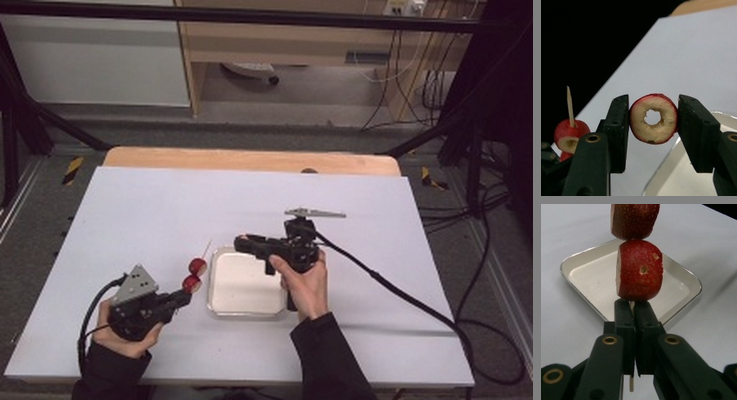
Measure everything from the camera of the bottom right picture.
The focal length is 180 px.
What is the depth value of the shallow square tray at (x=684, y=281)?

27.1 cm

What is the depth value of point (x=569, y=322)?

18.5 cm

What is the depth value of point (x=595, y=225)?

33.0 cm

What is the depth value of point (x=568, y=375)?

5.5 cm

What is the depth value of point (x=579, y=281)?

22.4 cm

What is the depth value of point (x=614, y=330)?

8.2 cm

